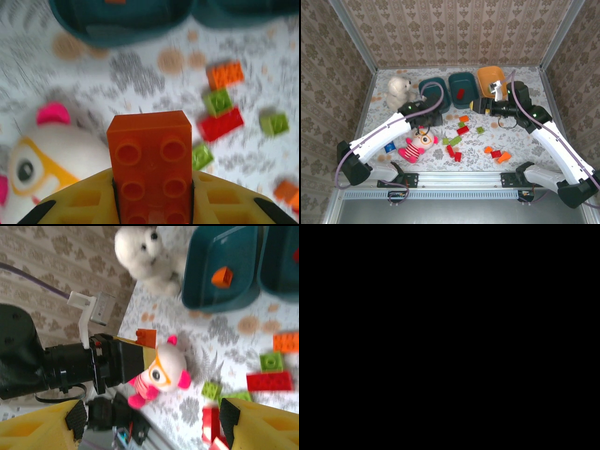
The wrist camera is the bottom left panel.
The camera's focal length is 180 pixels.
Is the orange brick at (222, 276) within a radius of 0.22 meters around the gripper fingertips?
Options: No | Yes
No
